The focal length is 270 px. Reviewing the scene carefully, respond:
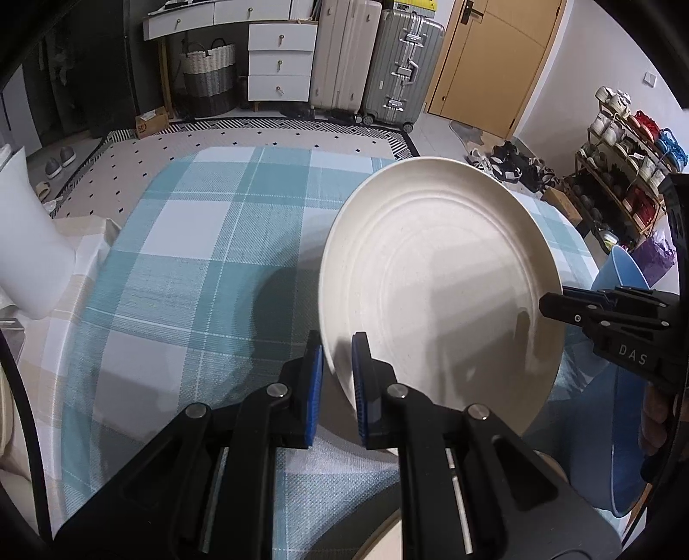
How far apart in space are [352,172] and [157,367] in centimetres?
31.0

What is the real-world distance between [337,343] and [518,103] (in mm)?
3307

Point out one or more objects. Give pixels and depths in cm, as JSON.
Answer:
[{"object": "plaid tablecloth", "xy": [181, 267], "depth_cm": 21.0}]

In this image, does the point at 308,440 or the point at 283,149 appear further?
the point at 283,149

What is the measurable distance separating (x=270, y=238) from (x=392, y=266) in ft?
0.420

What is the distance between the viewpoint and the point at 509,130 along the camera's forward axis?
2266 mm

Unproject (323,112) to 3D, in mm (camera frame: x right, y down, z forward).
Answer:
(-105, -1172, 1712)

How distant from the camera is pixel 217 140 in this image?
1.374 meters

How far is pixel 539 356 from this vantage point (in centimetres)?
15.5

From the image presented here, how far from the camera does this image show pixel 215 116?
1.593m

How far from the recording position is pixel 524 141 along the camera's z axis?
230.7cm

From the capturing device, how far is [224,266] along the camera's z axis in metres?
0.218

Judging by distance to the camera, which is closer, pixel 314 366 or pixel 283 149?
pixel 314 366

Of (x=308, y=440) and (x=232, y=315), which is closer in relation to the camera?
(x=308, y=440)

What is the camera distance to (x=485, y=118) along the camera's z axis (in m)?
2.190

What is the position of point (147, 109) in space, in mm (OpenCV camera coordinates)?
(-1457, -1232, 1335)

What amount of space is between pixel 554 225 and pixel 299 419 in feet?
1.787

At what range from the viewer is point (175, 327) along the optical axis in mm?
178
